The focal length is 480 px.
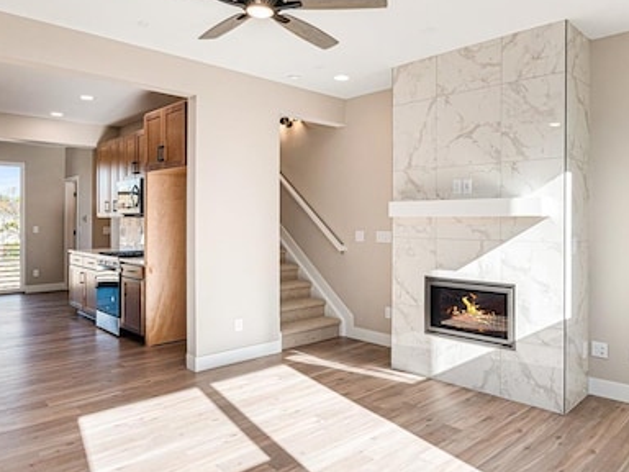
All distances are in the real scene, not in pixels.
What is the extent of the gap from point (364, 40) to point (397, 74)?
0.73 metres

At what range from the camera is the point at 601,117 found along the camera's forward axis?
3.58 m

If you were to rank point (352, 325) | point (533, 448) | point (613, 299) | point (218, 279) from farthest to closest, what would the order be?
point (352, 325)
point (218, 279)
point (613, 299)
point (533, 448)

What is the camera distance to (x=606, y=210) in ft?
11.8

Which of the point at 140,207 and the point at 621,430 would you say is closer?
the point at 621,430

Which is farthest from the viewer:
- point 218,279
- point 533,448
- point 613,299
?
point 218,279

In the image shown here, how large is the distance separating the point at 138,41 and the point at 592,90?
12.3 feet

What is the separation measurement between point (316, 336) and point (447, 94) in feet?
10.3

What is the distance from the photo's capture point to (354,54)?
4.20 meters

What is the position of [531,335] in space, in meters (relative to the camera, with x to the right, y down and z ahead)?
(1.67, 0.75, 3.49)

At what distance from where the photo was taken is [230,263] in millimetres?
4904

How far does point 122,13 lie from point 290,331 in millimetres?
3436

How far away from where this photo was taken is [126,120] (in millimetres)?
7730

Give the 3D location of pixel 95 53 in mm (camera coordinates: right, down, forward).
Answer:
(-1701, -1455, 3992)

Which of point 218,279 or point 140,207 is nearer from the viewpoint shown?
point 218,279

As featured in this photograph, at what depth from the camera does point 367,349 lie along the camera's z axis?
5261mm

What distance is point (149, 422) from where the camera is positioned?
140 inches

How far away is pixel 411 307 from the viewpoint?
4.38m

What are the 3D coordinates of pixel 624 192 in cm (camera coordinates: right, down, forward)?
(245, -34, 348)

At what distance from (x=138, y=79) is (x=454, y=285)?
3.23 meters

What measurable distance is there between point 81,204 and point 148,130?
15.2ft

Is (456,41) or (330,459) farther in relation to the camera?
(456,41)

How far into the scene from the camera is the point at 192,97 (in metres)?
4.64
